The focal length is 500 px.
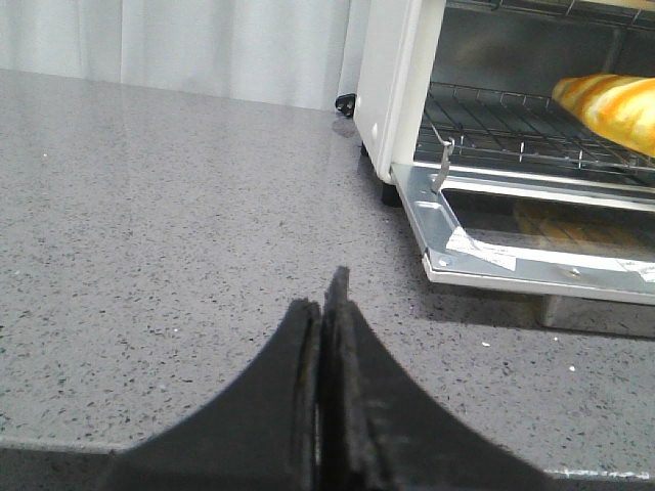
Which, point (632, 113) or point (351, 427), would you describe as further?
point (632, 113)

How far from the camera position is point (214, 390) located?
21.2 centimetres

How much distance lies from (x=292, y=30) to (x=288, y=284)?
52.4 cm

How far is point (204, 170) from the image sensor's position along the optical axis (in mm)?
458

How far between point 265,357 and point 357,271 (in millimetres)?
232

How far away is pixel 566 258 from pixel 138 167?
345mm

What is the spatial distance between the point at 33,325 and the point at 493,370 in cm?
22.0

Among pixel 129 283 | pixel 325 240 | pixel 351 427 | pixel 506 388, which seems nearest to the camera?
pixel 351 427

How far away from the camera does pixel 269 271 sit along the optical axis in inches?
12.07

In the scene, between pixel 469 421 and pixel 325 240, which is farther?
pixel 325 240

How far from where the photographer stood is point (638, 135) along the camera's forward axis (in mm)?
391

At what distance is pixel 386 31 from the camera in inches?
17.05

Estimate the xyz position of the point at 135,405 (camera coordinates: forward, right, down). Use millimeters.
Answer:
(200, -76, 72)

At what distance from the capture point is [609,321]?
0.29 m

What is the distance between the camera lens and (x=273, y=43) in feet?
2.37

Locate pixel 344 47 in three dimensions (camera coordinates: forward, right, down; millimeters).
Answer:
(730, 23, -254)

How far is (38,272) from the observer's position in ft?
0.90

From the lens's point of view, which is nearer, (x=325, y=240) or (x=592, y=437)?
(x=592, y=437)

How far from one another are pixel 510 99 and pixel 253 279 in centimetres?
42.6

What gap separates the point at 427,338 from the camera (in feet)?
0.87

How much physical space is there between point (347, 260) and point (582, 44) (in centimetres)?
42.0

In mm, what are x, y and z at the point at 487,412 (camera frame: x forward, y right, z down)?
(222, 70, 83)

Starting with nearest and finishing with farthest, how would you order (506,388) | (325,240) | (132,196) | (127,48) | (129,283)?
(506,388) < (129,283) < (325,240) < (132,196) < (127,48)
